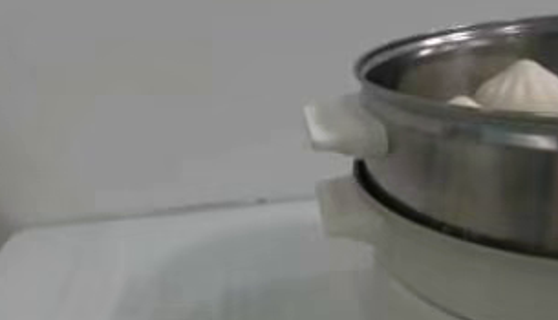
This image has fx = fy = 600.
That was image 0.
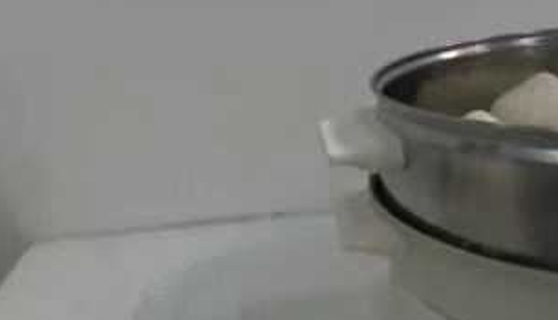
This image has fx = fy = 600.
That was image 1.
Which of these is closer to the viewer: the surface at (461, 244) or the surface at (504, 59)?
the surface at (461, 244)
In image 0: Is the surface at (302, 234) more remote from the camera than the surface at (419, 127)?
yes
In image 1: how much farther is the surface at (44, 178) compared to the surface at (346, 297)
15.4cm
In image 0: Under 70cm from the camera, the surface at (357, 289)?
yes
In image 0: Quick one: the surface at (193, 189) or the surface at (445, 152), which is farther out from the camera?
the surface at (193, 189)
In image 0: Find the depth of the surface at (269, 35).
69.0cm
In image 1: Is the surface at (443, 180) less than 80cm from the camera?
yes
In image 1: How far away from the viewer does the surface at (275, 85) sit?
70.6cm
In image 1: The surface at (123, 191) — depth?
73.7cm
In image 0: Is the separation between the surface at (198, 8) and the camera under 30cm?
no
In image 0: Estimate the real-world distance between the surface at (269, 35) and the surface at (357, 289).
30.2cm
